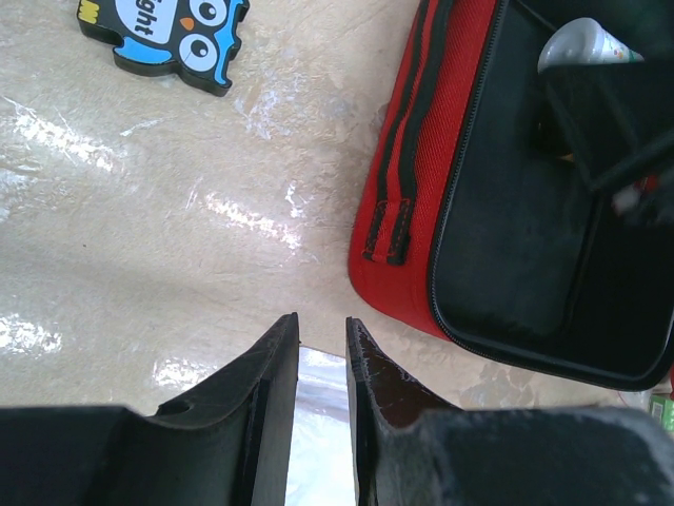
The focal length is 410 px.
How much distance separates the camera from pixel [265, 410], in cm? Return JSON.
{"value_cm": 8.9}

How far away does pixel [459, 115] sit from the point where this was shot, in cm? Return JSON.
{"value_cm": 18.9}

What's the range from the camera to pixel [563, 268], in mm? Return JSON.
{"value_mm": 347}

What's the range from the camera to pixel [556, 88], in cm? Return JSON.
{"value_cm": 20.6}

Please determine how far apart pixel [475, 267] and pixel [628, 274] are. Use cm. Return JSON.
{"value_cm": 12.2}

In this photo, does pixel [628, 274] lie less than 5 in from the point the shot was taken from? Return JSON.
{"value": false}

